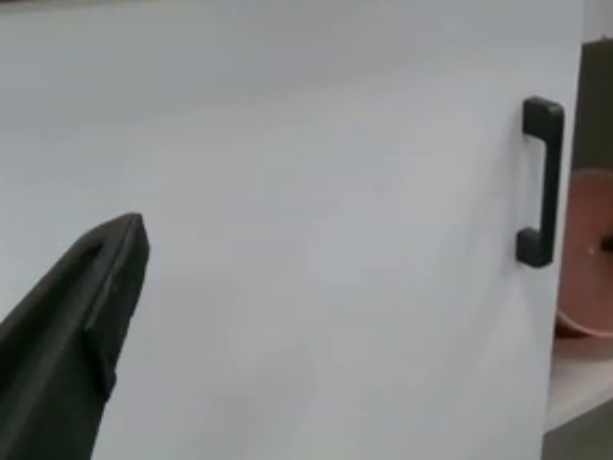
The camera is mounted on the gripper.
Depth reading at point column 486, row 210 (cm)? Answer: Around 39.9 centimetres
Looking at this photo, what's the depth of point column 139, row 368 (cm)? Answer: Around 32.5 centimetres
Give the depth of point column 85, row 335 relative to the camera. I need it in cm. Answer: Around 10.2 centimetres
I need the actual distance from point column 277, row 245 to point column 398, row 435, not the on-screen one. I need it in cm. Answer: Around 15.9 centimetres
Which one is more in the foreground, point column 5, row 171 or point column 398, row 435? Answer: Point column 5, row 171
